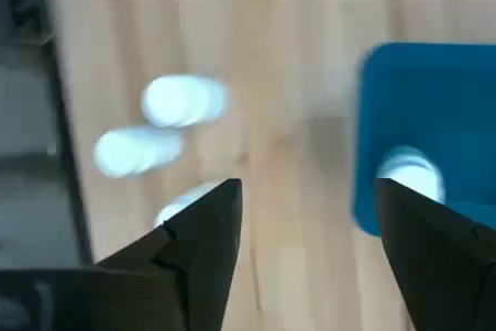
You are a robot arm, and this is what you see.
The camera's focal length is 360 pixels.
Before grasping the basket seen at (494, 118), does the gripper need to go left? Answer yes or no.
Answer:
no
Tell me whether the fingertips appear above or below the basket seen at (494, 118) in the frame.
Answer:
below
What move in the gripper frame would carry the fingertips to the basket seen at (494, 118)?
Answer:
151 mm right, then 27 mm down, then 163 mm forward
